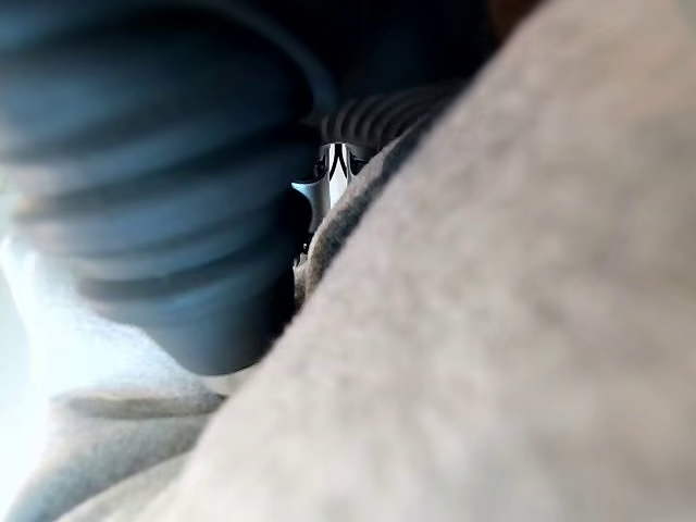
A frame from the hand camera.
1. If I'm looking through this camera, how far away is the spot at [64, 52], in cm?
3.8 centimetres
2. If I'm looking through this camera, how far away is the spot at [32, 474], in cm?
6.2 centimetres
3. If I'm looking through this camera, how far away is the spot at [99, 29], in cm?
3.8 centimetres
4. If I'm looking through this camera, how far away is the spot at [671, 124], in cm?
3.5 centimetres
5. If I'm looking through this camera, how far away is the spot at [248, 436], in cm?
6.6 centimetres
